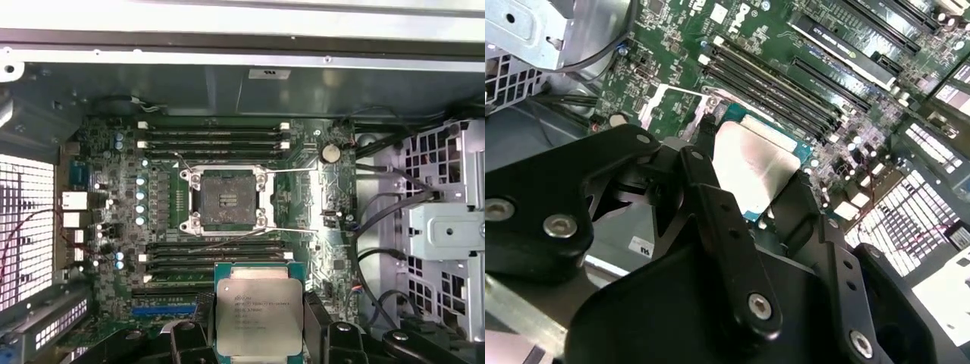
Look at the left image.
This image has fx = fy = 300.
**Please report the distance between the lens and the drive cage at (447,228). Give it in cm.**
roughly 25.6 centimetres

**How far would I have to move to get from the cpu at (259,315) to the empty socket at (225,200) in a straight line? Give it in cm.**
roughly 18.3 centimetres

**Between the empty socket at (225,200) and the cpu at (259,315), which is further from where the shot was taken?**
the empty socket

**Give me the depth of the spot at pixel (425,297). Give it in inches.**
roughly 12.3 inches

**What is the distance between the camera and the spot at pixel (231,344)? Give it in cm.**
roughly 14.7 centimetres

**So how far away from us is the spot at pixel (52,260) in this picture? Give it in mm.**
roughly 275 millimetres

